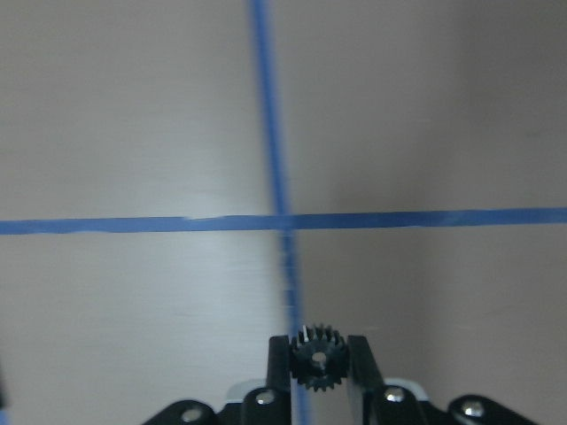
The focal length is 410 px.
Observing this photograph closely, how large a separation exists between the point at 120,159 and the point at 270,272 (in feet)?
0.437

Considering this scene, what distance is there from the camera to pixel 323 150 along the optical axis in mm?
267

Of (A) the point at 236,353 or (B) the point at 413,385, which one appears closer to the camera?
(B) the point at 413,385

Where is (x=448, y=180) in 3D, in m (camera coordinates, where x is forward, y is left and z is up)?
(0.258, -0.102, 0.020)

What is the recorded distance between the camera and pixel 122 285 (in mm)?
309

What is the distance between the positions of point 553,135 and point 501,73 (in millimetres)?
49

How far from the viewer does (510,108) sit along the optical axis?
0.796 ft

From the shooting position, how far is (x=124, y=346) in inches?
12.70

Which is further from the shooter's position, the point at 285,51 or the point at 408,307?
the point at 408,307

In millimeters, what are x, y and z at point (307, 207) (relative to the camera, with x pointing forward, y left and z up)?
(277, -14, 3)

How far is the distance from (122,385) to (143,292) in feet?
0.286

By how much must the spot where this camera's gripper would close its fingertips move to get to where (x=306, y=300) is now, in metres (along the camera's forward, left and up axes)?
(0.131, -0.002, -0.005)

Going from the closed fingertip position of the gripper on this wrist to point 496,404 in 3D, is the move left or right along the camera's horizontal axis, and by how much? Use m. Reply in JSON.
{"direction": "right", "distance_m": 0.043}

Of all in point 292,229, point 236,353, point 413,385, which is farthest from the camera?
point 236,353

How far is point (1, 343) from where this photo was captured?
1.094ft

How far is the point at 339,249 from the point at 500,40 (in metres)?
0.158

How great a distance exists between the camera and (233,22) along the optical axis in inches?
10.12

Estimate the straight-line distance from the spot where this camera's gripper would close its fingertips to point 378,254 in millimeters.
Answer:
129

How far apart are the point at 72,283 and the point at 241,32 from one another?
22.6 cm

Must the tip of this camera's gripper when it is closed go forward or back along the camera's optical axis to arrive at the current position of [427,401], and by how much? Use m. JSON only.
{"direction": "back", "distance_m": 0.037}

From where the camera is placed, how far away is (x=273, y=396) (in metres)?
0.113

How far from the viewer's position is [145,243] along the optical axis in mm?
299

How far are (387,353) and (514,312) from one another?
0.089 m

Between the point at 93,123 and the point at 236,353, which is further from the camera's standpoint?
the point at 236,353

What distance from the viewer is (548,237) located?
256 mm

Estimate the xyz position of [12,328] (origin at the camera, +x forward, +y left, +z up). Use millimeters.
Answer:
(331, 223, -95)

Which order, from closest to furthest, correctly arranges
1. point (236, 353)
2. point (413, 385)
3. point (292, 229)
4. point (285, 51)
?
point (413, 385), point (285, 51), point (292, 229), point (236, 353)
